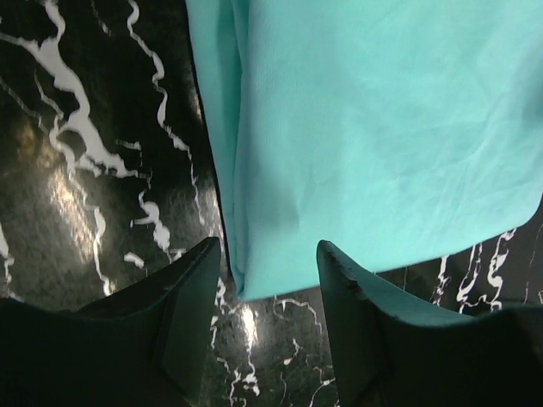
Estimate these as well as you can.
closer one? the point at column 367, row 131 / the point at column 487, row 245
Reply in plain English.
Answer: The nearer one is the point at column 367, row 131.
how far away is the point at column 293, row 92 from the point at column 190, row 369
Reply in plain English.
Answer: About 123 mm apart.
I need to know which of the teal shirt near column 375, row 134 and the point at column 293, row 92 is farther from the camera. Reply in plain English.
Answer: It's the teal shirt near column 375, row 134.
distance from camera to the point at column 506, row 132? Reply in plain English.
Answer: I'd say 229 mm.
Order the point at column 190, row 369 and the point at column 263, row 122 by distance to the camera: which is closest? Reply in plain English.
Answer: Looks like the point at column 190, row 369.
